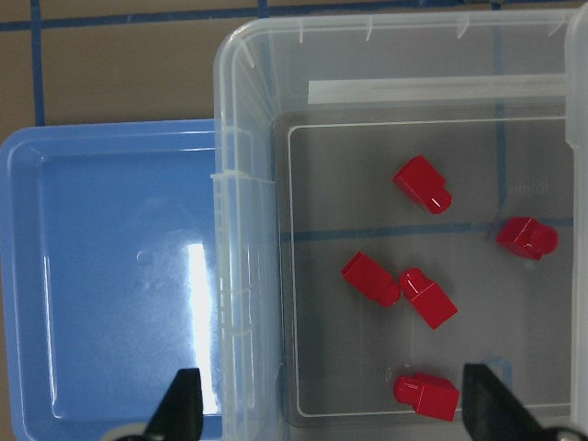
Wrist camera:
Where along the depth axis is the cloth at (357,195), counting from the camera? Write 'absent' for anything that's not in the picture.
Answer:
absent
